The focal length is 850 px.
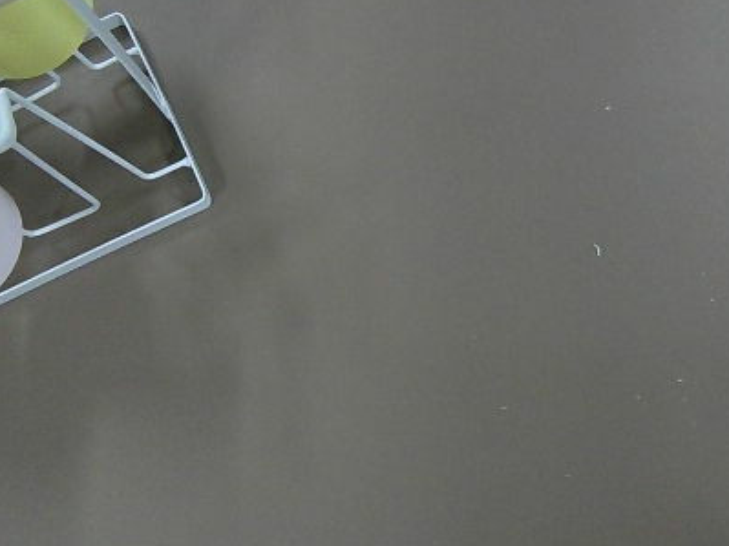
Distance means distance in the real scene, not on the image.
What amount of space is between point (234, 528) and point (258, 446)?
0.144 ft

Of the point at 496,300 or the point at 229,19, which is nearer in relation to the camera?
the point at 496,300

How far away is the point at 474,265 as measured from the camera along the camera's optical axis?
48.5 cm

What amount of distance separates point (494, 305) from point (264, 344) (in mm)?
131

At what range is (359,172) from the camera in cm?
49.6

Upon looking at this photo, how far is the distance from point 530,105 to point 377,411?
20.0 centimetres

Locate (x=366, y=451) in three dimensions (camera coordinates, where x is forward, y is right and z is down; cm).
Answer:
(47.1, 0.1, 9.7)

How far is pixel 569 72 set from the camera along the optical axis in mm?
500

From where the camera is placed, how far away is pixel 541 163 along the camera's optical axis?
492 mm

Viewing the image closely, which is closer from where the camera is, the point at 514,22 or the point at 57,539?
the point at 57,539

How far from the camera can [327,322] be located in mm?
483

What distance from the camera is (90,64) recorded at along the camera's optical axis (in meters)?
0.500

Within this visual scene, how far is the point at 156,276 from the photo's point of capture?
19.39 inches

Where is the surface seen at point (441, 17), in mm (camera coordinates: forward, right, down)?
(509, 47, -156)

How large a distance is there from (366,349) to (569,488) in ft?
0.436

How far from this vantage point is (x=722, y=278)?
0.476 metres

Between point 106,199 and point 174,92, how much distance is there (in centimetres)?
7.5

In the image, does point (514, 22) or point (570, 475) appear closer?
point (570, 475)

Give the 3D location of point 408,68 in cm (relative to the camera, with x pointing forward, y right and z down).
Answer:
(50.5, 2.6, -12.3)

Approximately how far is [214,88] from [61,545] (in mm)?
268

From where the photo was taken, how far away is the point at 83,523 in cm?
47.3
